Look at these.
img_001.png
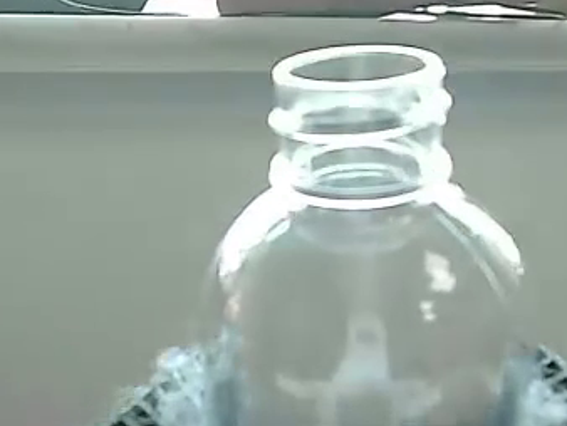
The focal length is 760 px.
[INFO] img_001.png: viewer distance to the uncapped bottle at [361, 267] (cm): 11.6
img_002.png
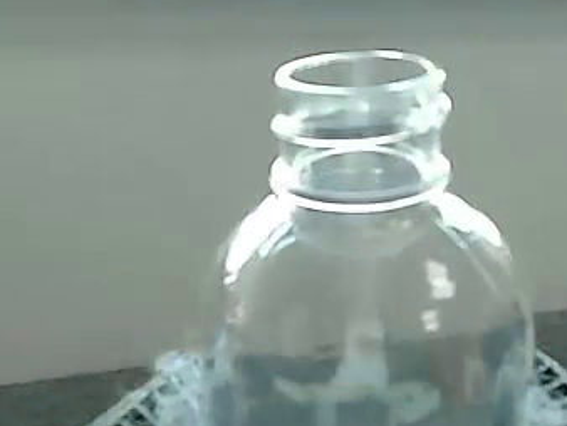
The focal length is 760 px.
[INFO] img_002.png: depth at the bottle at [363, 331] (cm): 11.0
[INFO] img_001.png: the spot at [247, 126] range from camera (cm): 44.8
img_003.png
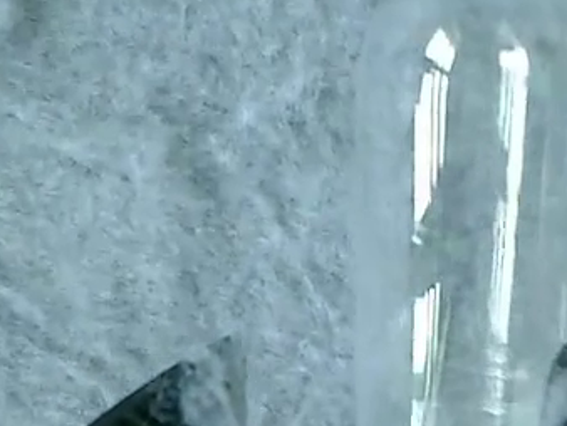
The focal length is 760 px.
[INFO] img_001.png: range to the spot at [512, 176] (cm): 48.7
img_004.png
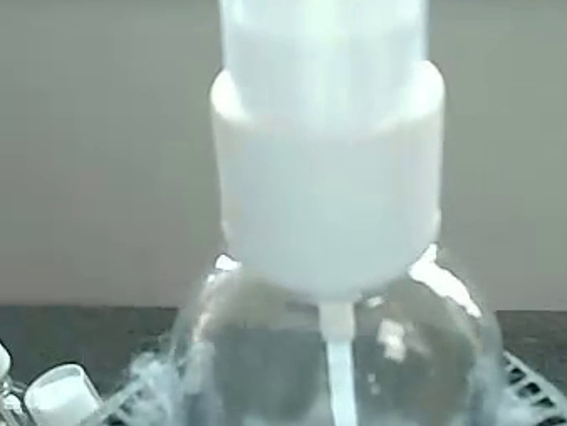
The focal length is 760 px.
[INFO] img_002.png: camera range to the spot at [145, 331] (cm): 47.5
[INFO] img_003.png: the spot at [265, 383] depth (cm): 18.1
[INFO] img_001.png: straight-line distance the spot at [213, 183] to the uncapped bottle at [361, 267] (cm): 34.0
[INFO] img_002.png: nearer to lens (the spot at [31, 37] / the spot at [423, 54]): spot at [31, 37]
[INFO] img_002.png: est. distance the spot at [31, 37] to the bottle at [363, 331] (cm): 35.2
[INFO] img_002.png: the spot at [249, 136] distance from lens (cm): 46.2
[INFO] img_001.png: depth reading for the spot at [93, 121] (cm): 43.2
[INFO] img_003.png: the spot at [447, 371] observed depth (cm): 17.2
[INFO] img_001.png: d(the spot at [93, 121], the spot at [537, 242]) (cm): 29.2
